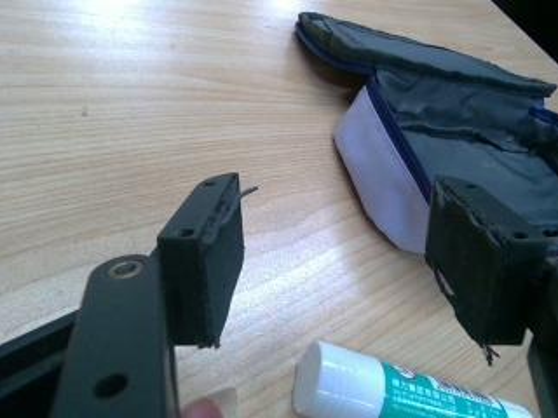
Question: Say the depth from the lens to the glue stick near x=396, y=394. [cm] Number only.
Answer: 13.0

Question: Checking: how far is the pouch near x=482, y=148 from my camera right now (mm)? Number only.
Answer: 279

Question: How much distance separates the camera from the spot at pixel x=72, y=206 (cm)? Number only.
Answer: 16.0

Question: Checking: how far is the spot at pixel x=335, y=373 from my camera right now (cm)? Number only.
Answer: 12.8

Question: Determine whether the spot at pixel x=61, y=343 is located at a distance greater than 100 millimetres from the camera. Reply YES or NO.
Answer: NO

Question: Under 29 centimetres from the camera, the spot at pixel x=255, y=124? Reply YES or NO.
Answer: YES

